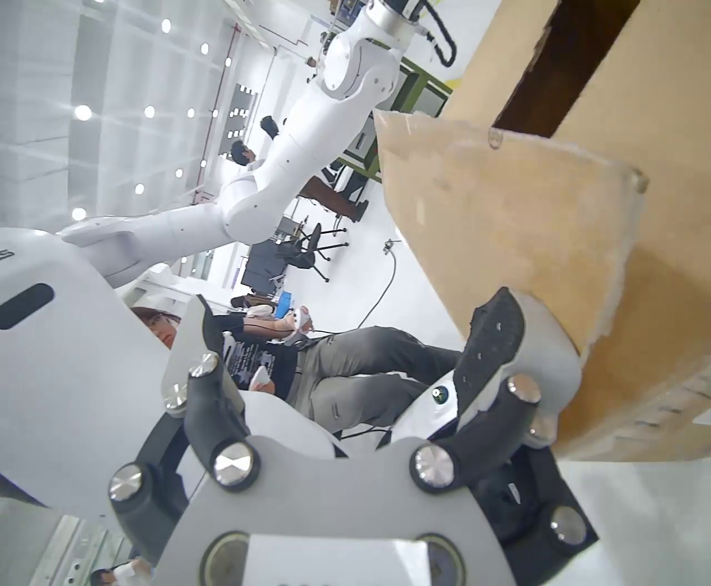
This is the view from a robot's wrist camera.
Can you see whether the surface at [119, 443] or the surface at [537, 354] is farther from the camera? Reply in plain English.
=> The surface at [119, 443] is more distant.
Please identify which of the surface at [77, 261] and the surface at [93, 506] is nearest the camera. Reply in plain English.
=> I'd say the surface at [93, 506].
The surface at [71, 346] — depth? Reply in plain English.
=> 11.0 inches or so.
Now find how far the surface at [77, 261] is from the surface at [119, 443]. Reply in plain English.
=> It's about 9.2 inches.
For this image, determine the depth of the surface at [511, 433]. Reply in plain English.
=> Approximately 2.4 inches.
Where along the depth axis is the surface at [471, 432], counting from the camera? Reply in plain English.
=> 2.4 inches from the camera.
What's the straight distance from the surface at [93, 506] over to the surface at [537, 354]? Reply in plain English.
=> The distance is about 17.3 inches.
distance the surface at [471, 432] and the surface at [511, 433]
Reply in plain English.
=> About 0.4 inches, straight-line.
